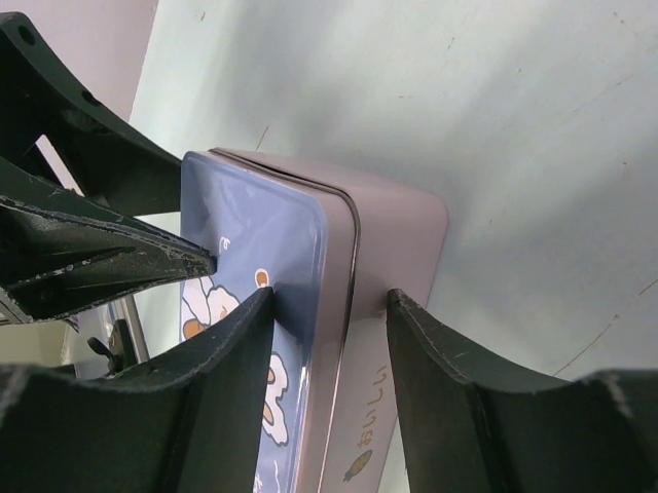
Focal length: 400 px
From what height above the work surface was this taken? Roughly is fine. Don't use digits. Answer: six inches
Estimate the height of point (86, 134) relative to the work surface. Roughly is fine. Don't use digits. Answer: four inches
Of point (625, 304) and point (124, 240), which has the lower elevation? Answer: point (625, 304)
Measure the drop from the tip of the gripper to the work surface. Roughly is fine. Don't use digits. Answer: two inches
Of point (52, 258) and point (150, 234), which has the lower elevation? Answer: point (150, 234)
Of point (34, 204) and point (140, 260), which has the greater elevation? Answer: point (34, 204)
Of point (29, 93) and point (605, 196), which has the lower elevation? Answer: point (605, 196)
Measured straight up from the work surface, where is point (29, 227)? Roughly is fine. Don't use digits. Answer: five inches
